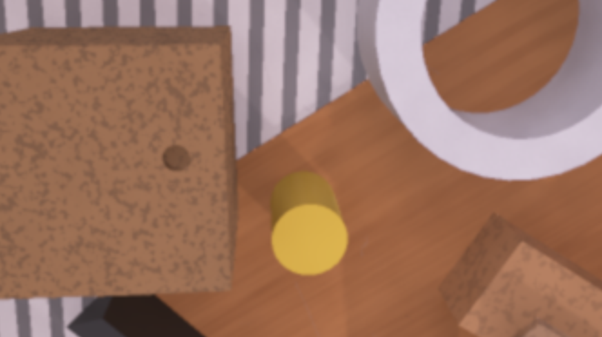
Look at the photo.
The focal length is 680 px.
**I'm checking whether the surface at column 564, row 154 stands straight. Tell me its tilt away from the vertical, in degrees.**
90

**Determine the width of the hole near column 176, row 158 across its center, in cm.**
0.8

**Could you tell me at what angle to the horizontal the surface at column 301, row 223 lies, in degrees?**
0

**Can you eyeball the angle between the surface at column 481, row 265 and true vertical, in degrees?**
0

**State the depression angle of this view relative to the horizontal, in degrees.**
74

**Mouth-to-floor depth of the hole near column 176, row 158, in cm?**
0.5

